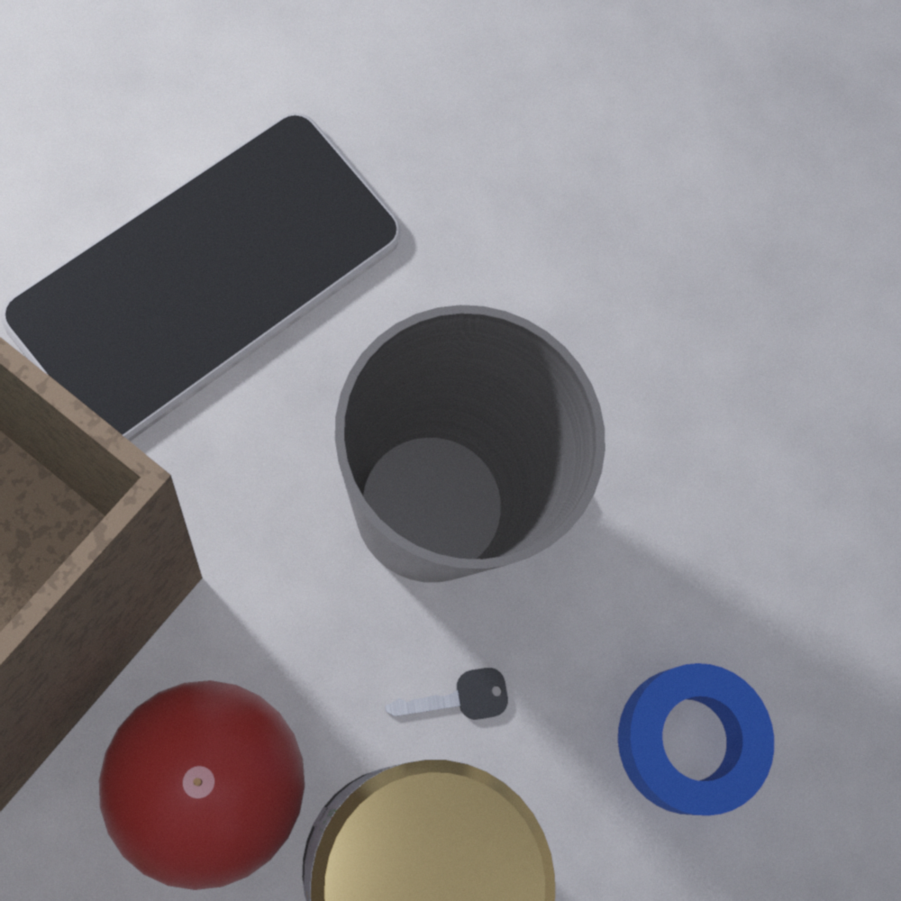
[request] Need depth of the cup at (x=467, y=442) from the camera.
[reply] 0.527 metres
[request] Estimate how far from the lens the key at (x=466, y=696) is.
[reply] 0.507 metres
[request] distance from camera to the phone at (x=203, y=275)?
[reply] 0.531 metres
